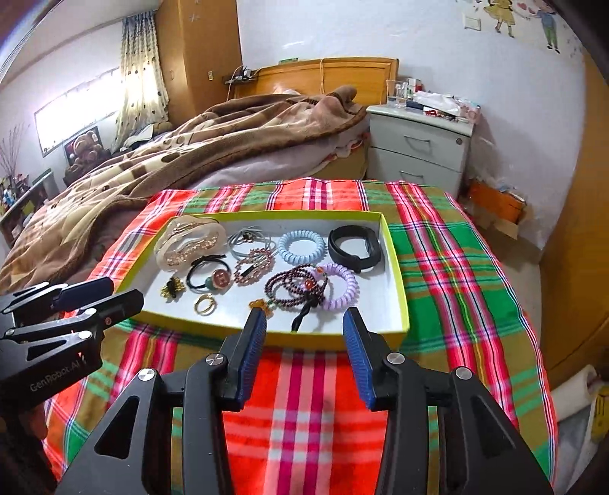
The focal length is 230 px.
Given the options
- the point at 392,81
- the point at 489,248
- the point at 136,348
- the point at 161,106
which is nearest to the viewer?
the point at 136,348

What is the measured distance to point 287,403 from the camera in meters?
0.14

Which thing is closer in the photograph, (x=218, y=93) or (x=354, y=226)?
(x=354, y=226)

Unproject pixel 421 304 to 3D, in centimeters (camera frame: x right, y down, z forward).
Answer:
(11.1, 4.6, 19.6)

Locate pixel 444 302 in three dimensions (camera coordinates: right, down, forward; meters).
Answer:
(0.136, 0.045, 0.193)

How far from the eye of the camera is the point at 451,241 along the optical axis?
9.99 inches

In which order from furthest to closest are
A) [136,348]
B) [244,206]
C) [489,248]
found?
[244,206] > [489,248] > [136,348]

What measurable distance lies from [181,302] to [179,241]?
7.8 cm

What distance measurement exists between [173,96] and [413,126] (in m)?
2.22

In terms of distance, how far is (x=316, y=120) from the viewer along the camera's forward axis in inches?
30.74

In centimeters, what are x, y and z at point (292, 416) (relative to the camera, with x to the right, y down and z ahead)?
(-0.7, 11.3, 13.7)

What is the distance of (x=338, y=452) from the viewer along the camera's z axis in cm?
11.4

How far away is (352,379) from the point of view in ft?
0.51

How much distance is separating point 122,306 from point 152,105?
269.1 centimetres

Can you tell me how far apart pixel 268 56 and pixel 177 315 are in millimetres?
2033

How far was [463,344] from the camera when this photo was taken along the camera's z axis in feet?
0.52

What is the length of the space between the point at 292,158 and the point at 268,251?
0.48m

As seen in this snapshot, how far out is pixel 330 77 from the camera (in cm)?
109.5

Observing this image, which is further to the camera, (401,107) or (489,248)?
(401,107)

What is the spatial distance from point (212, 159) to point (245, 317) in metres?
0.52

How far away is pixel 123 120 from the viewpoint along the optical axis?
59.03 inches

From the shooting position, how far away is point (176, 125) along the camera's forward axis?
6.171 feet
